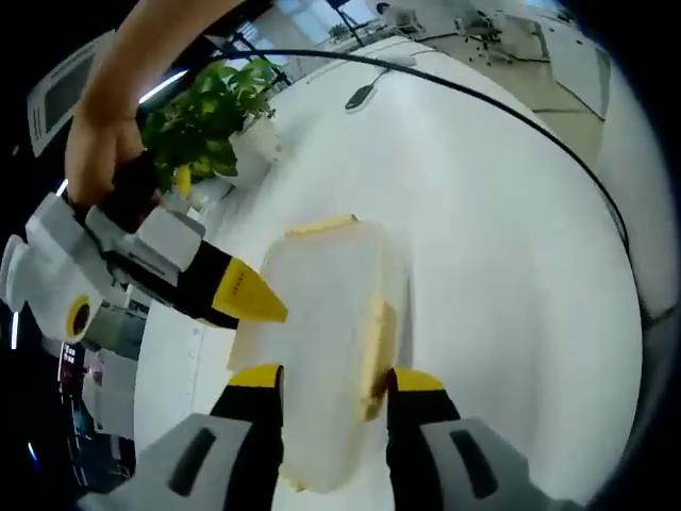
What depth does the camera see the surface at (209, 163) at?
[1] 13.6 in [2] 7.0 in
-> [1]
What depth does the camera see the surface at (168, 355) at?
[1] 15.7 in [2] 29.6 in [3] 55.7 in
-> [1]
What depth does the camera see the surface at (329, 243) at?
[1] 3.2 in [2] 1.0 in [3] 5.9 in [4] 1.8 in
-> [3]
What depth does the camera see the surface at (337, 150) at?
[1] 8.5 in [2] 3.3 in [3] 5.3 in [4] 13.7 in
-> [4]
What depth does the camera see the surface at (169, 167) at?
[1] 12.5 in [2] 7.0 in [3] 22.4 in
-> [1]
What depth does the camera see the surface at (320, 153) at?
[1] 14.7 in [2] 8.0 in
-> [1]
